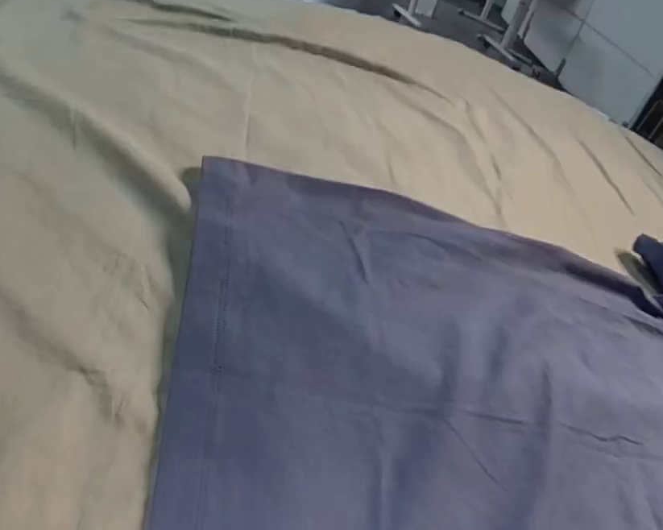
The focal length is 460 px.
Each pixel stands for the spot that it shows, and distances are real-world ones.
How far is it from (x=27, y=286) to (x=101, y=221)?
0.191 feet

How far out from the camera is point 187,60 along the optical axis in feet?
1.35

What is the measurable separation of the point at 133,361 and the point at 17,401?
5.3cm

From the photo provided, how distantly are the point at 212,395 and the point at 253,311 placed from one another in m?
0.05

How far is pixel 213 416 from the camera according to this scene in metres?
0.17

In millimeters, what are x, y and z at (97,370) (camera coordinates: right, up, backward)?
(-97, -43, -169)

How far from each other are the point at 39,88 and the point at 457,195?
1.156ft

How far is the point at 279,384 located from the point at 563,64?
3.86 metres

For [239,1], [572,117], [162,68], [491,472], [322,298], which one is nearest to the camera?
[491,472]

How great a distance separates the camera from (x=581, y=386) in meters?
0.27

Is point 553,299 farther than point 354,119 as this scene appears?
No

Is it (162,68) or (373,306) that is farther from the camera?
(162,68)

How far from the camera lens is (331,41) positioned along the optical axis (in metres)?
0.56

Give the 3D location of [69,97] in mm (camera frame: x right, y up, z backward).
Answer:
(-197, 144, -314)

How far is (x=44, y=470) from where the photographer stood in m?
0.13

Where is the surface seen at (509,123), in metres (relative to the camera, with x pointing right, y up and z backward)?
(0.230, 0.182, -0.553)

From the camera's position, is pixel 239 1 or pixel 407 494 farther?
pixel 239 1

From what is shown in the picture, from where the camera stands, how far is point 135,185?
0.840 ft

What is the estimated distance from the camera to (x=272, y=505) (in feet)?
0.51

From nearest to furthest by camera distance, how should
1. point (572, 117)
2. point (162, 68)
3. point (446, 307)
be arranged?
point (446, 307) < point (162, 68) < point (572, 117)

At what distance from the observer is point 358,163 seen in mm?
349

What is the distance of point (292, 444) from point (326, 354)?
0.163 feet

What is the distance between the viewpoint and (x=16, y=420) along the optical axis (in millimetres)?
141
